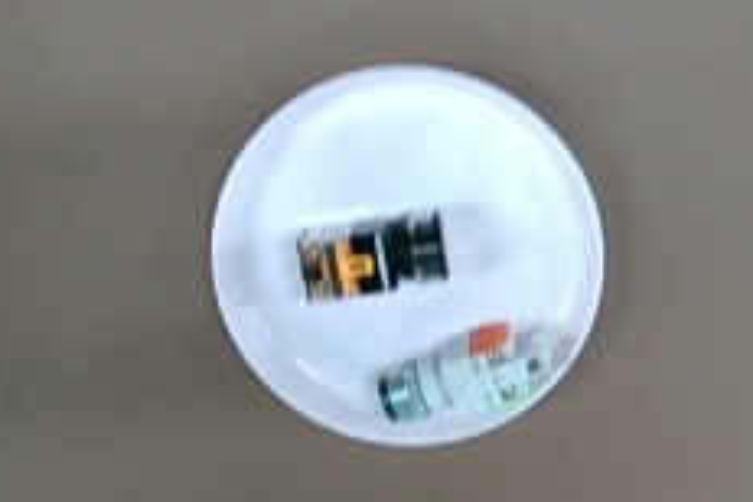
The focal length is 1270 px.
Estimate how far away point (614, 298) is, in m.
0.621
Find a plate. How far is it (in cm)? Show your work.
Location: (386, 148)
Opposite edges: (210, 255), (601, 255)
Apparent span = 601 - 210 = 391 px
Real span: about 18.4 cm
Distance = focal length * real span / apparent span = 1270 * 18.4 / 391 = 59.8 cm
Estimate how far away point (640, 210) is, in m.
0.609
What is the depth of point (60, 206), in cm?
60.1
